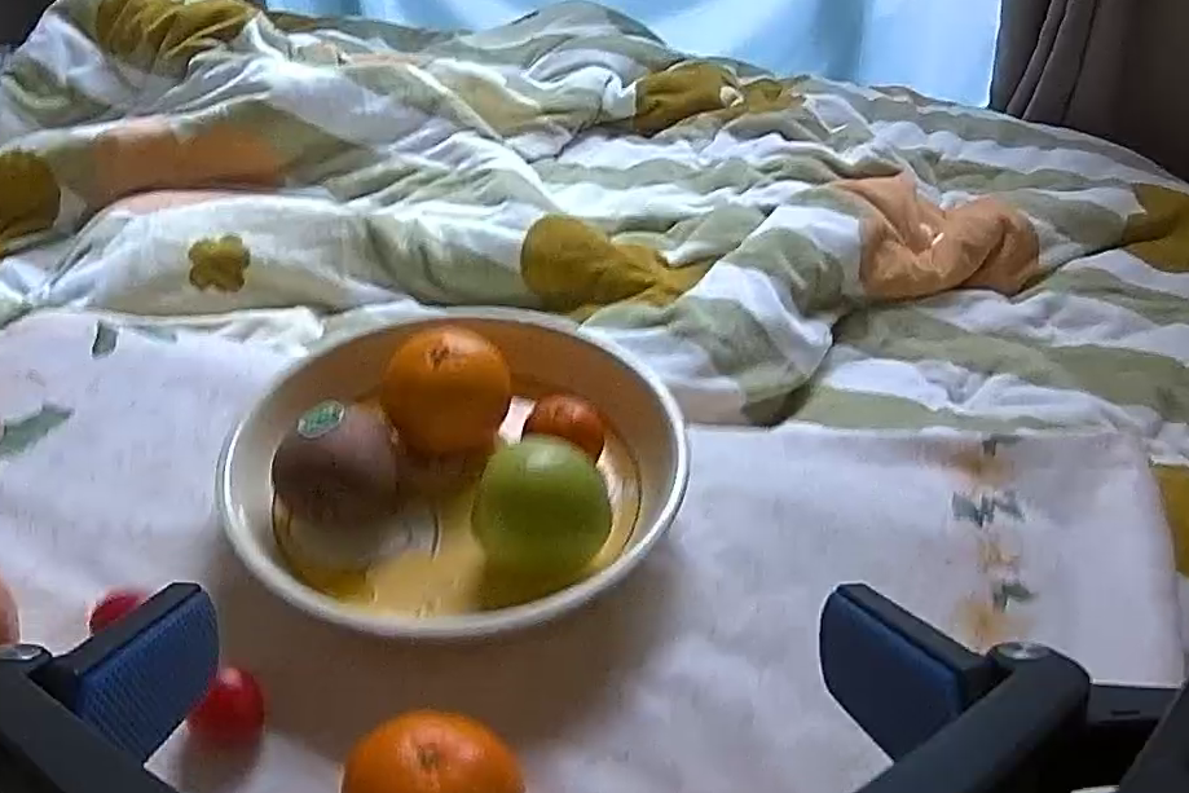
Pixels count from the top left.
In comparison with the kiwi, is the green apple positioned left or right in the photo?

right

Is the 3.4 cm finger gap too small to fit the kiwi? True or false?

true

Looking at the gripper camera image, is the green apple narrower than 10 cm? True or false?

true

